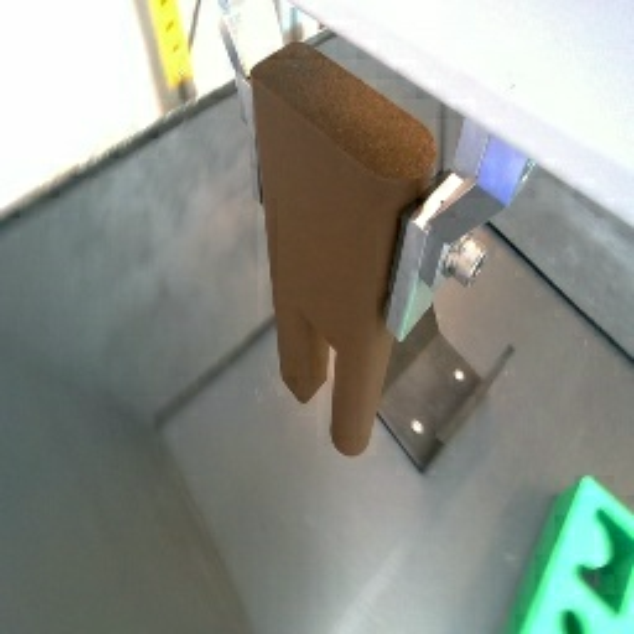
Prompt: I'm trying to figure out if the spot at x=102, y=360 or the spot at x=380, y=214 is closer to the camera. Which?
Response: spot at x=380, y=214

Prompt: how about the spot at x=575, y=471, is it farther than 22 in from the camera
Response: No.

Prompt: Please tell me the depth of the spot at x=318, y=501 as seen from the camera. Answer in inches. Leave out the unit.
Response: 16.1

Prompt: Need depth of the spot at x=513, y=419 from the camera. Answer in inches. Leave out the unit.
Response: 17.7

